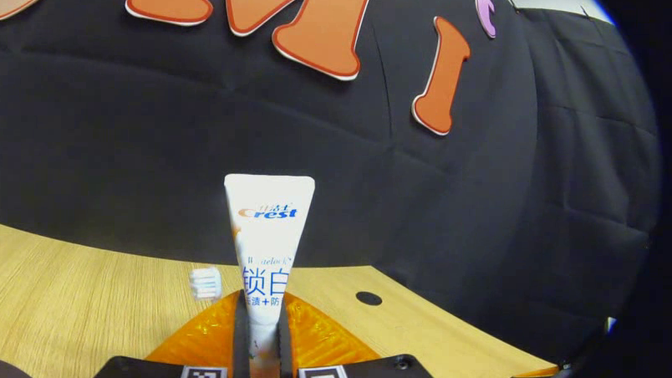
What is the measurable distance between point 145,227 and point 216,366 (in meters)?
0.38

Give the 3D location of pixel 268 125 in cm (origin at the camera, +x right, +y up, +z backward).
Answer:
(-10.1, 11.3, -39.4)

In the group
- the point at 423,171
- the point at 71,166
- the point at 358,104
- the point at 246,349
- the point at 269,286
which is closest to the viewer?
the point at 246,349

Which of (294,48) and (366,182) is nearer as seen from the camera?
(294,48)

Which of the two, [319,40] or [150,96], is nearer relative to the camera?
[150,96]

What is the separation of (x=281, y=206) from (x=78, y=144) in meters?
0.35

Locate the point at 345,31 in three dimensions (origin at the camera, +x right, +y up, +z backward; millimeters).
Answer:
(39, 315, -405)

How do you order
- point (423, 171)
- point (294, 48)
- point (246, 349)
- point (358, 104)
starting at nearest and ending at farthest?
1. point (246, 349)
2. point (294, 48)
3. point (358, 104)
4. point (423, 171)

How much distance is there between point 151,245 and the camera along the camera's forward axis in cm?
35.8

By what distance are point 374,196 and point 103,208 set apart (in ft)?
1.71

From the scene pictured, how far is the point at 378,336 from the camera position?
14.76 inches

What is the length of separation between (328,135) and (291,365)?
426 millimetres

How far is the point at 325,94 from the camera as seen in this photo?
1.411 feet

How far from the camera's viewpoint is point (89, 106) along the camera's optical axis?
0.23 metres

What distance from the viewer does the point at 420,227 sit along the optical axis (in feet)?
2.40

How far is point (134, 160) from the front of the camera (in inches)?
11.62

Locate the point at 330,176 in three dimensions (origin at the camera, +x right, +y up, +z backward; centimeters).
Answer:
(-1.0, 2.5, -49.7)

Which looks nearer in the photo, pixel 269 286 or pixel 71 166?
pixel 269 286

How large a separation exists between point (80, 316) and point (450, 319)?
25.69 inches

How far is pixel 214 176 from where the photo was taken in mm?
376

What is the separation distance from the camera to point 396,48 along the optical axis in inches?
19.00

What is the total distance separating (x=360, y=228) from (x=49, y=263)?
60.5 cm

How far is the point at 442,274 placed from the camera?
865 millimetres
